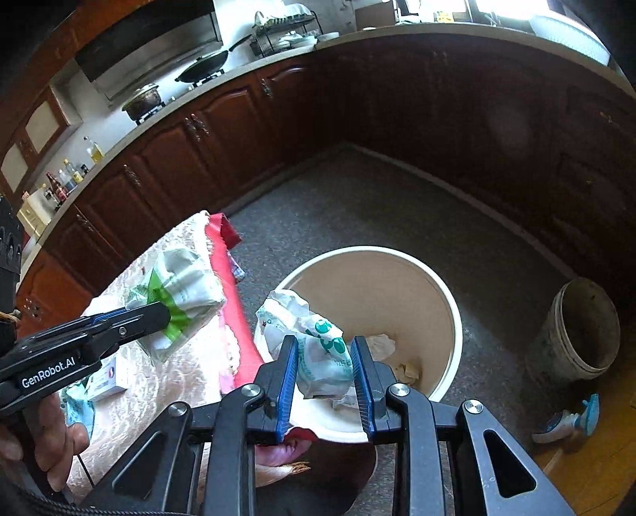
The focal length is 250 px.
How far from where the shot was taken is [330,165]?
146.9 cm

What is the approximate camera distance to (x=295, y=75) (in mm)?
1034

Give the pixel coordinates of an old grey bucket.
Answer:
(576, 329)

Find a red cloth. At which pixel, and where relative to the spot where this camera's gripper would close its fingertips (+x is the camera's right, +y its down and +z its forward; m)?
(234, 318), offset (-0.104, 0.007, 0.153)

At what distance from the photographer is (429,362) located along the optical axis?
0.405 metres

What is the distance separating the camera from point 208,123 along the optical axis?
3.275ft

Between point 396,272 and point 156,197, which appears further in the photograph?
point 156,197

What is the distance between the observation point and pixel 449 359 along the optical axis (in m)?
0.255

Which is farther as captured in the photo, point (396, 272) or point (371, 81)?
point (371, 81)

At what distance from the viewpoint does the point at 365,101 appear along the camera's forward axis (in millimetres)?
1042

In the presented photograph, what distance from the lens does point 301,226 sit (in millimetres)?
1188

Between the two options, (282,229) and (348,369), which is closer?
(348,369)

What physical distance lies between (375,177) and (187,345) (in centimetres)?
129.6

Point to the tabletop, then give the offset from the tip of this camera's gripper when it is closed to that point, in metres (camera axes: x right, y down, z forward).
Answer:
(158, 397), offset (-0.167, 0.082, 0.064)

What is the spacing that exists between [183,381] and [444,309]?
31.4 cm

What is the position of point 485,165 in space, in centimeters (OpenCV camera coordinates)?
(65.3, -46.2, 72.9)

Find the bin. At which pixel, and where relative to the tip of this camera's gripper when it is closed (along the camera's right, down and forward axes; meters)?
[454, 318], offset (0.166, 0.009, 0.143)

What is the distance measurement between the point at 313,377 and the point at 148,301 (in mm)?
123

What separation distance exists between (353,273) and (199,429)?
0.355 m

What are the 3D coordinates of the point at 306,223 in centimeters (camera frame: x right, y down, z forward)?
(-6.5, -29.0, 118.8)

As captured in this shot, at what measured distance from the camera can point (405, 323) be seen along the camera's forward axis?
1.456 ft
